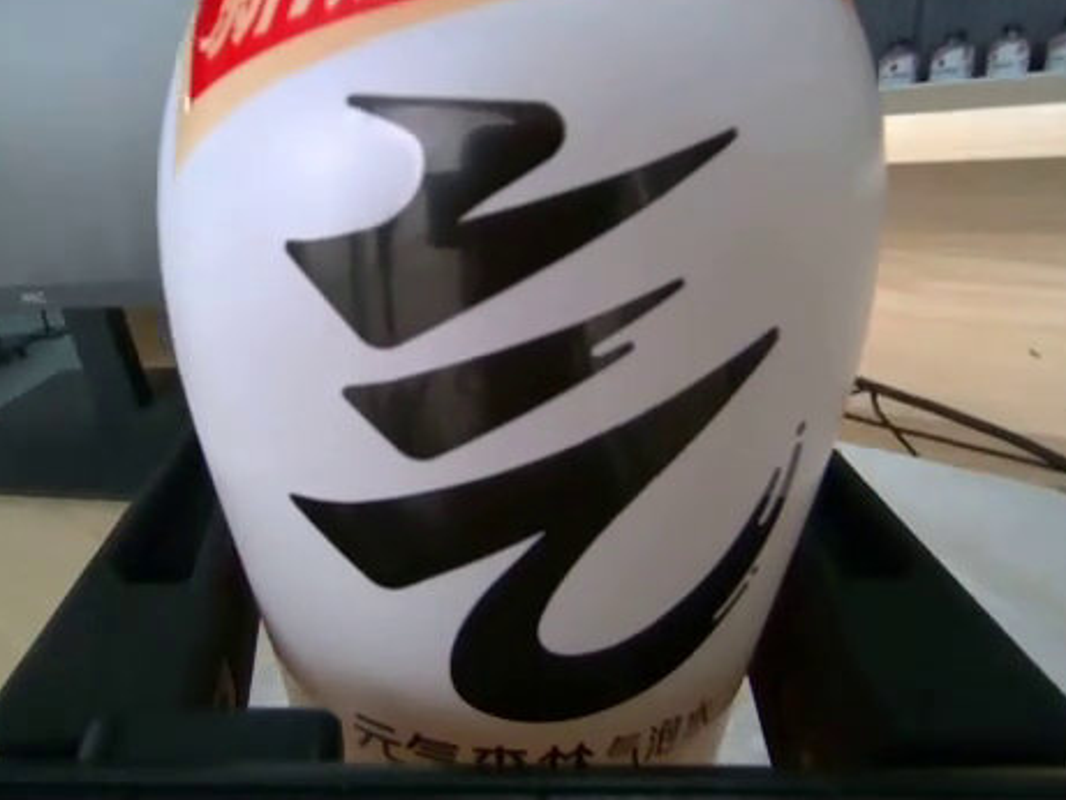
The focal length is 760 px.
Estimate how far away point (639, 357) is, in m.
0.060
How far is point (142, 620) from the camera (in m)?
0.074
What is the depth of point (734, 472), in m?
0.067
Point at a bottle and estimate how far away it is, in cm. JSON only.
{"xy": [519, 255], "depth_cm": 5.6}
